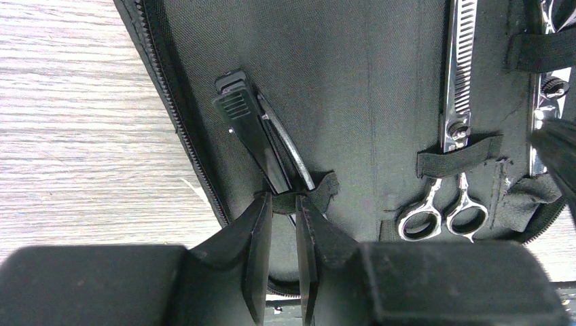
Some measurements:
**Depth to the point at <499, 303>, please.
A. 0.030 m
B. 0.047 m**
A

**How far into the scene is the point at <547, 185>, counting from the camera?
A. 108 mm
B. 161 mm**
B

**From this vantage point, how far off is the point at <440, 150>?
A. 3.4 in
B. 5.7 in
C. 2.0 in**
B

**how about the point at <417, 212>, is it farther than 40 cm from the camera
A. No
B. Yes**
A

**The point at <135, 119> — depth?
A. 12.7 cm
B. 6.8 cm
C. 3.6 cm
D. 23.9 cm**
A

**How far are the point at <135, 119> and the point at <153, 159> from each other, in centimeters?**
2.1 cm.

